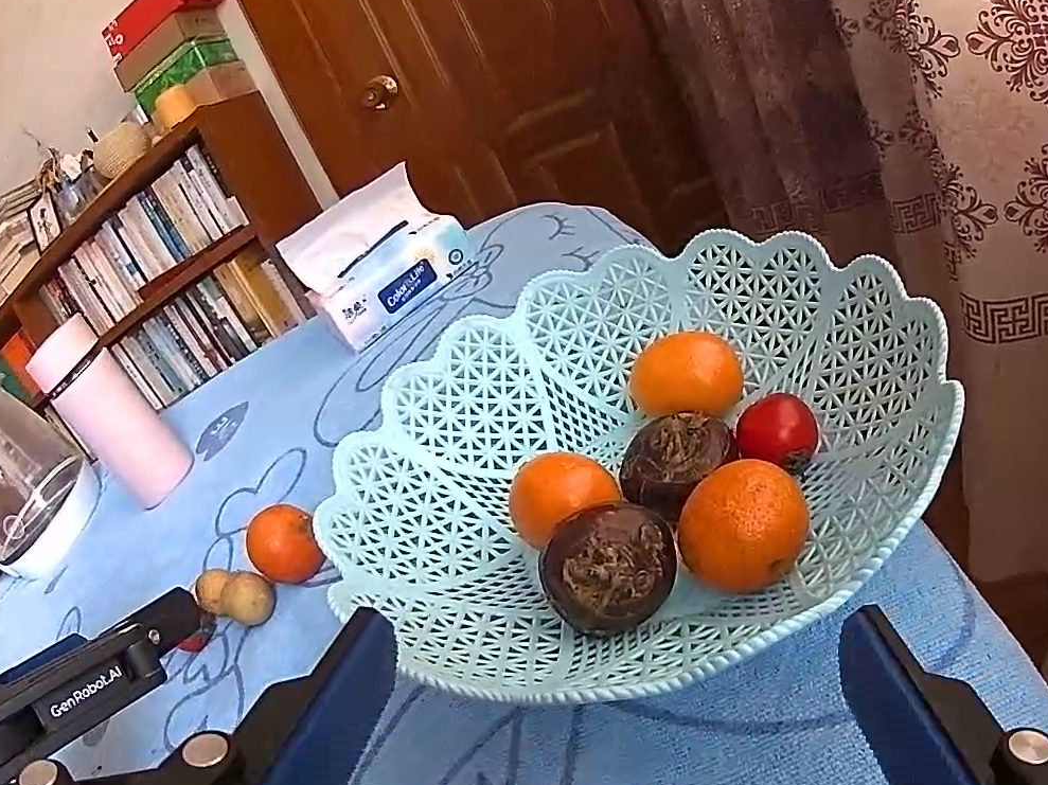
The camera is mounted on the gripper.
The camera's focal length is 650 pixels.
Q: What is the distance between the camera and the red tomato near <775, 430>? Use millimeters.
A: Looks like 215 mm.
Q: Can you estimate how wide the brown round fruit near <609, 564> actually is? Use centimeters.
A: Around 4 cm, I'd say.
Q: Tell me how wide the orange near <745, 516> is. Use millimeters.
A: Approximately 35 mm.
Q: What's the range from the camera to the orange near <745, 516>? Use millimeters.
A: It's 173 mm away.
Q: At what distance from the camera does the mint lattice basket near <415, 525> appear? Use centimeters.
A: 23 cm from the camera.
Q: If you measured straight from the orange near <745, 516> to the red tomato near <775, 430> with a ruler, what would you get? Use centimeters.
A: They're about 5 cm apart.
